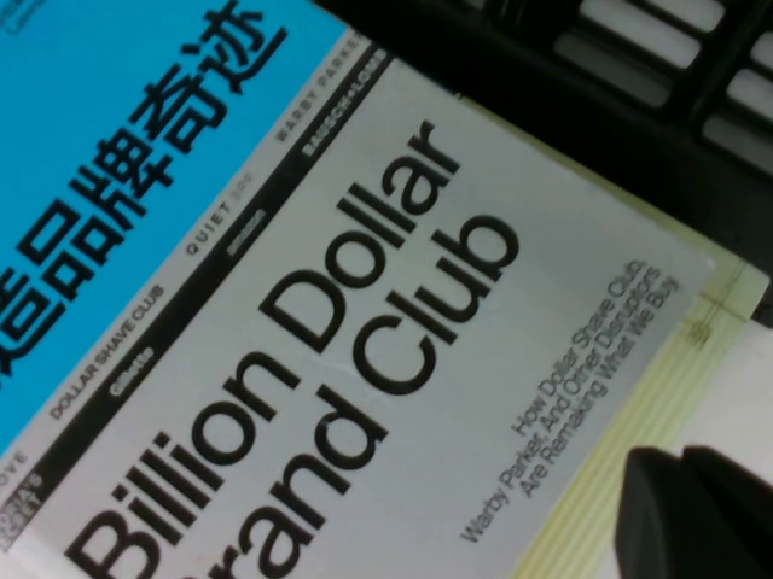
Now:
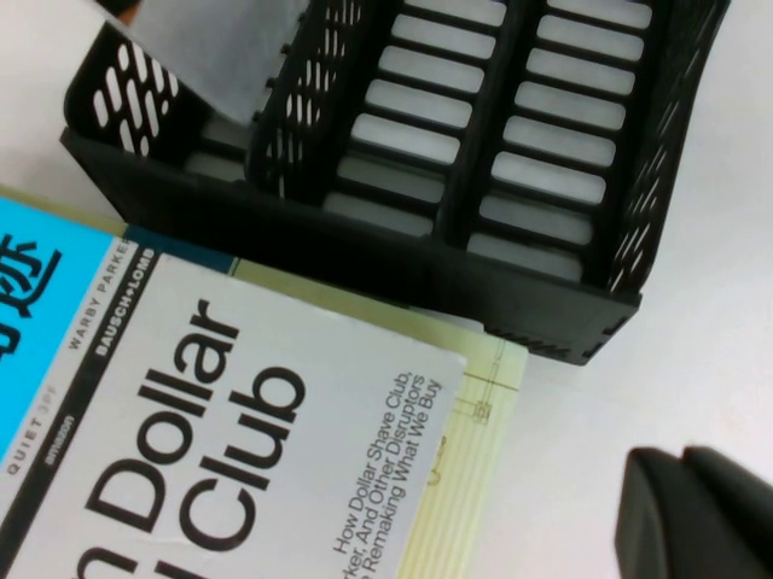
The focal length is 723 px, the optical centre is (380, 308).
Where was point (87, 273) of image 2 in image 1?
[311, 61]
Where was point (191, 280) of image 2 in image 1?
[419, 96]
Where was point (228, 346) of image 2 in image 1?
[444, 180]
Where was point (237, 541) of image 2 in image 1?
[409, 388]
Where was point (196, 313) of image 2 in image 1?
[417, 134]
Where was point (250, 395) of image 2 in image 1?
[456, 239]
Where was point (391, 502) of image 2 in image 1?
[588, 397]
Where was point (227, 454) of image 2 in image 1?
[418, 295]
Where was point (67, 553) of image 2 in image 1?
[230, 349]
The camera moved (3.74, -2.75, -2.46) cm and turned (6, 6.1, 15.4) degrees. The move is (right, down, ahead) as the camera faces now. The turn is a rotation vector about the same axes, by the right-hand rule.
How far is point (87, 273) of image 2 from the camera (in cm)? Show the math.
Match in image 1: (311, 61)
Lens distortion: small
Corrected for the turn = (311, 61) rotated by (-6, -6.1, -15.4) degrees = (183, 175)
Shift in y = 175 - 273 = -98 px
Pixels from centre = 175 - 308 = -133 px
Depth = (focal length * move down - pixels from centre * move ahead) / shift = (723 * (-2.75) - (-133) * (-2.46)) / (-98) = (-1988.25 - 327.18) / (-98) = -2315.43 / (-98) = 23.6 cm
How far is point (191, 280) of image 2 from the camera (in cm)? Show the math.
Match in image 1: (419, 96)
Lens distortion: small
Corrected for the turn = (419, 96) rotated by (-6, -6.1, -15.4) degrees = (296, 182)
Shift in x = 296 - 191 = 105 px
Pixels from centre = 296 - 380 = -84 px
Depth = (focal length * move right - pixels from centre * move ahead) / shift = (723 * 3.74 - (-84) * (-2.46)) / 105 = (2704.02 - 206.64) / 105 = 2497.38 / 105 = 23.8 cm
